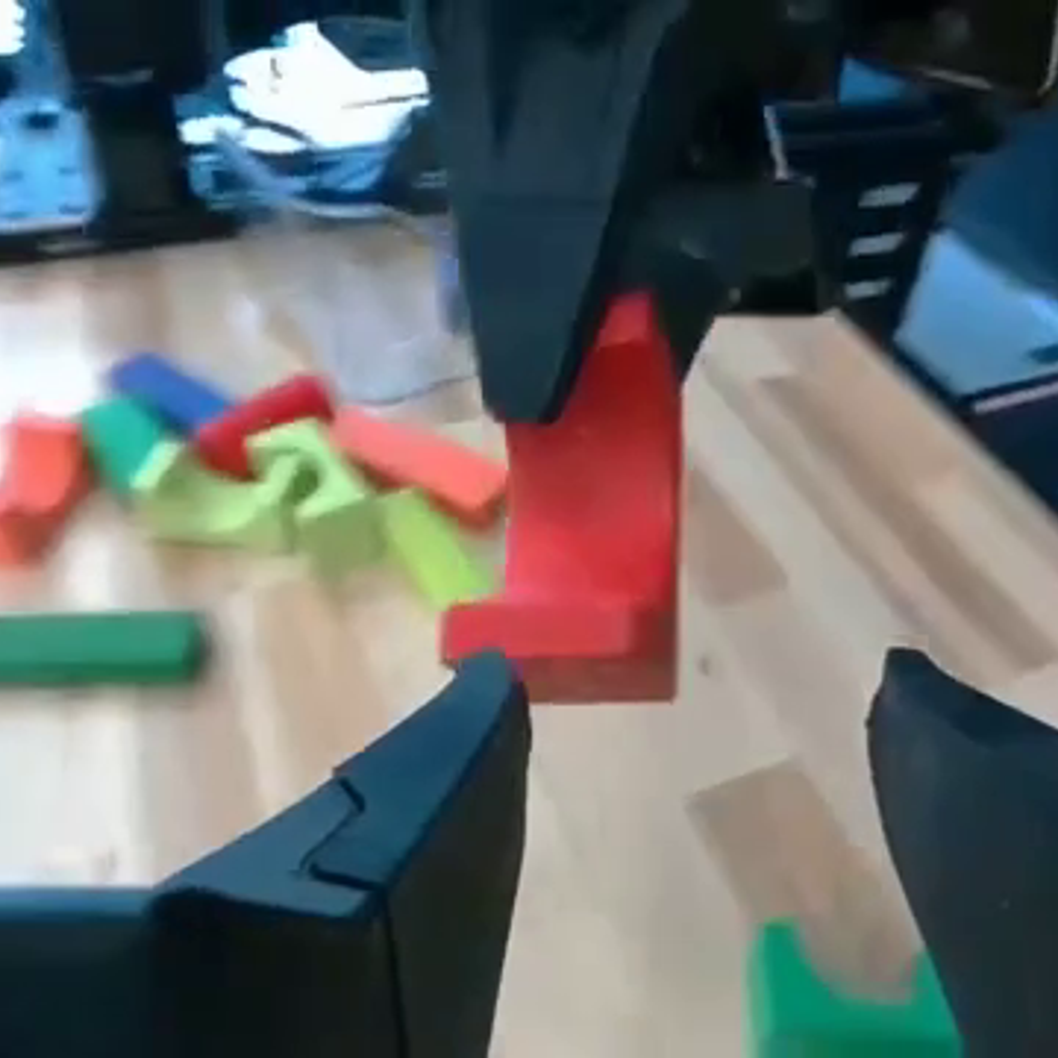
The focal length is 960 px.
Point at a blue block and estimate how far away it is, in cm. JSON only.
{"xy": [183, 401], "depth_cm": 43.5}
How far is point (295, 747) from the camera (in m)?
0.330
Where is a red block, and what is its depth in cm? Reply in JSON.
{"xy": [295, 401], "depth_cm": 42.5}
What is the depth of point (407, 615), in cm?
37.6
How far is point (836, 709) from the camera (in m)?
0.360
